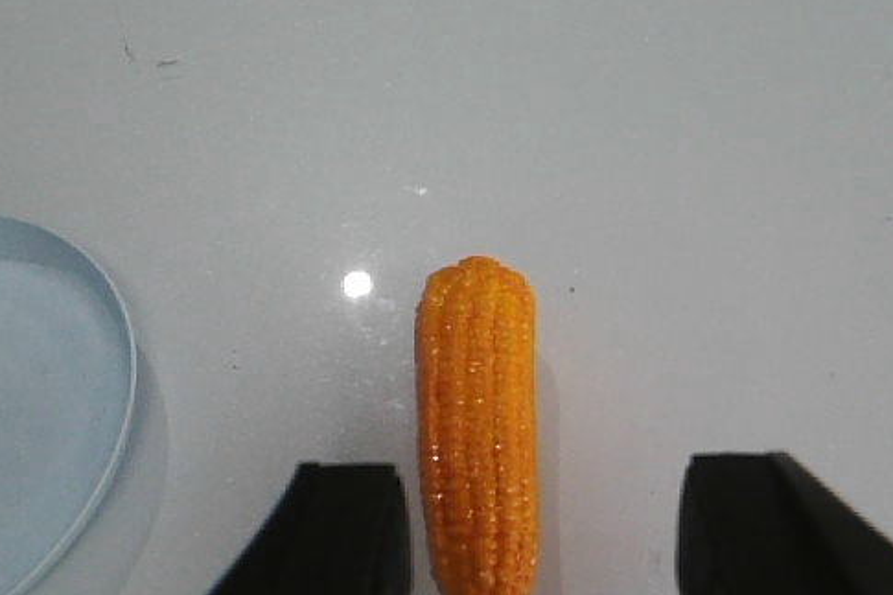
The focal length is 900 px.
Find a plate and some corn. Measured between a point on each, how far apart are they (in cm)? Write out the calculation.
Plate: pixel (37, 336), depth: about 37.3 cm
Corn: pixel (475, 319), depth: about 32.8 cm
Gap in the image plane: about 18.1 cm
Depth gap = 37.3 - 32.8 = 4.5 cm
Straight-line distance = sqrt(gap in the image plane^2 + depth gap^2) = sqrt(18.1^2 + 4.5^2) = 18.7 cm
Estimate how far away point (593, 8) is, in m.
0.471
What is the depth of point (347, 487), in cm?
10.5
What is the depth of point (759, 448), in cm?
34.5
